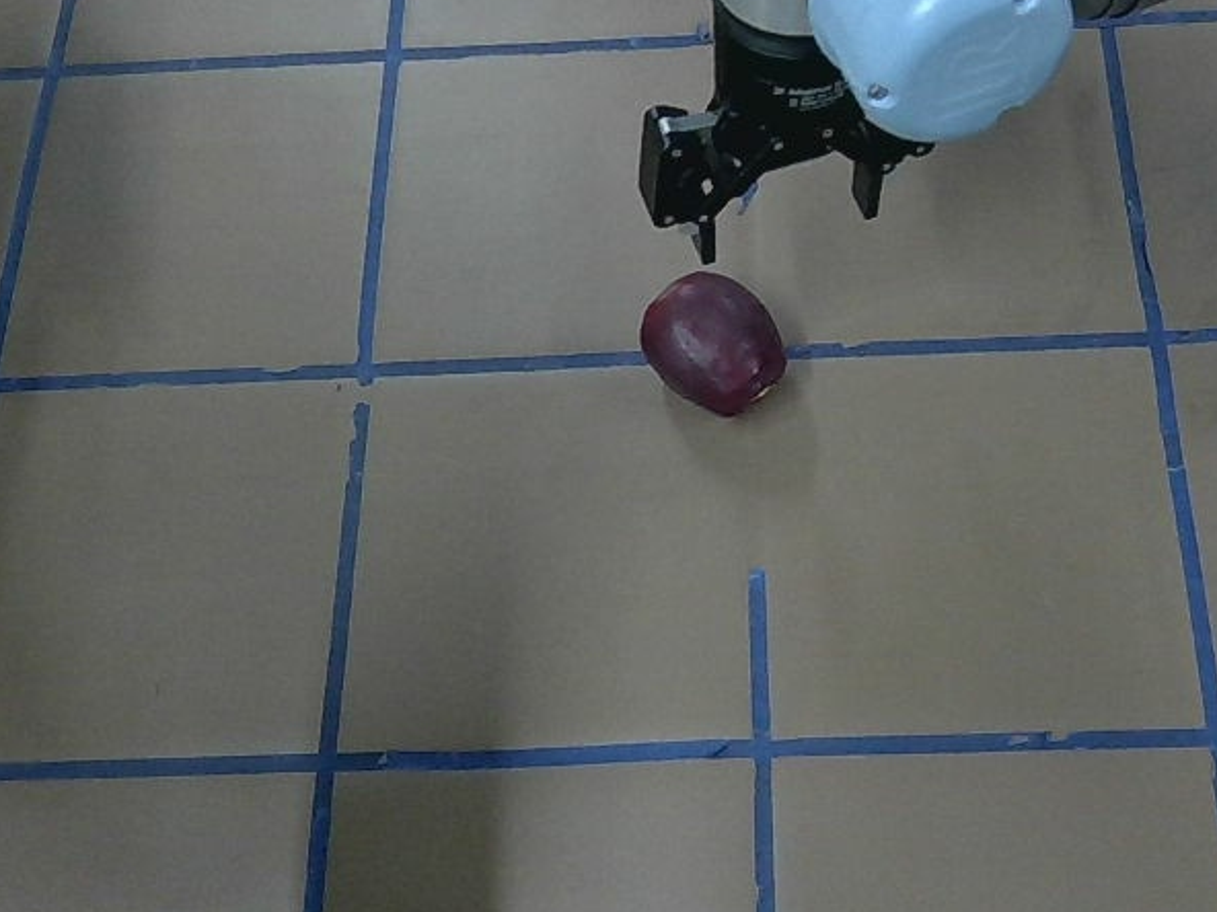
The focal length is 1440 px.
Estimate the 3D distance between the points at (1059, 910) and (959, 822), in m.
0.066
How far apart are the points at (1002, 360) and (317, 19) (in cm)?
53.2
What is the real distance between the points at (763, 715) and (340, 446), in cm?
30.4
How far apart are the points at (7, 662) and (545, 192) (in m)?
0.428
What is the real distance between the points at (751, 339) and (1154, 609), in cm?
27.2
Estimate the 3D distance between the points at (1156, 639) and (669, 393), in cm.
31.5
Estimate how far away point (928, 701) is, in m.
0.794
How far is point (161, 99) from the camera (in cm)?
98.7
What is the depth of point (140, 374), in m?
0.904
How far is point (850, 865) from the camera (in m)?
0.759
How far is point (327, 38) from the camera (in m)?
1.000
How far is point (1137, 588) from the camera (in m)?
0.809
